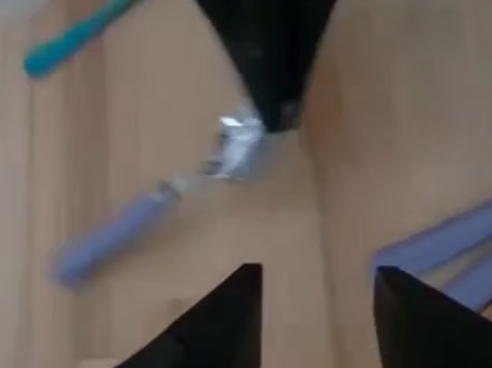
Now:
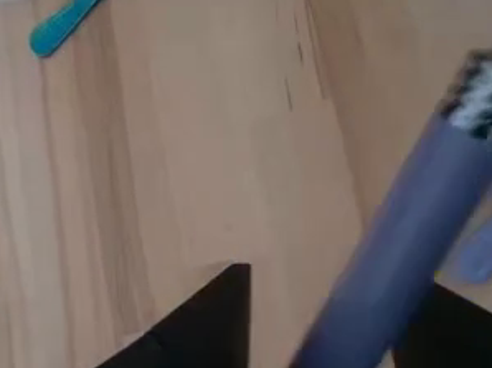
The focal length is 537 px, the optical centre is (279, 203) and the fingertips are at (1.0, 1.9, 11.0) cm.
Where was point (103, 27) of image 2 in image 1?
[97, 55]
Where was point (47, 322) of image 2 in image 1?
[2, 336]
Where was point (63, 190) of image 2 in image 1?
[37, 206]
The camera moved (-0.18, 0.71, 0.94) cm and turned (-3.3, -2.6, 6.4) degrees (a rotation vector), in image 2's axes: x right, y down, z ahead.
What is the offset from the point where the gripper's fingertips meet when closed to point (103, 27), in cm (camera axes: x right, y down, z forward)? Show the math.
Match in image 1: (97, 55)
Lens distortion: small
Corrected for the turn = (97, 55) rotated by (3.3, 2.6, -6.4) degrees = (104, 44)
Disparity in y = 44 - 27 = 17 px
Pixels from centre = 44 - 203 = -159 px
Depth = (focal length * move down - pixels from centre * move ahead) / disparity = (537 * 0.71 - (-159) * 0.94) / 17 = (381.27 - (-149.46)) / 17 = 530.73 / 17 = 31.2 cm
Right of the camera = (x - centre x) * depth / focal length = (103 - 279) * 31.2 / 537 = -10.2 cm
Down from the camera = (y - centre y) * depth / focal length = (27 - 203) * 31.2 / 537 = -10.2 cm
Offset = (right, down, depth) - fingertips = (-10.2, -10.2, 31.2) - (1.0, 1.9, 11.0) = (-11.2, -12.1, 20.2) cm
Is that point where the fingertips would close? no
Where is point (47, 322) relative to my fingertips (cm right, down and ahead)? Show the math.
Match in image 1: (2, 336)
Lens distortion: small
Corrected for the turn = (2, 336) rotated by (3.3, 2.6, -6.4) degrees = (50, 329)
Disparity in y = 329 - 322 = 7 px, too small to triangulate
Estimated depth ≈ 29.4 cm
Right of the camera = (x - centre x) * depth / focal length = (47 - 279) * 29.4 / 537 = -12.7 cm
Down from the camera = (y - centre y) * depth / focal length = (322 - 203) * 29.4 / 537 = 6.5 cm
Offset = (right, down, depth) - fingertips = (-12.7, 6.5, 29.4) - (1.0, 1.9, 11.0) = (-13.7, 4.6, 18.4) cm
Is that point where the fingertips would close? no
